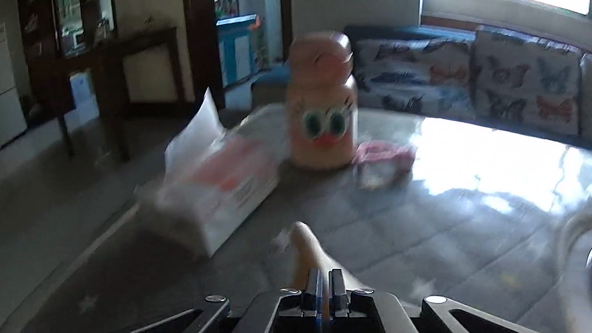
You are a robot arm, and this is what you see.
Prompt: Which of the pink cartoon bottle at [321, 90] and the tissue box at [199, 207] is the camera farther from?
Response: pink cartoon bottle

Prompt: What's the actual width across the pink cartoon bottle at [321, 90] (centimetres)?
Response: 7.6

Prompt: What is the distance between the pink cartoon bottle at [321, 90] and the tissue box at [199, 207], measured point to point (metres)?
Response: 0.175

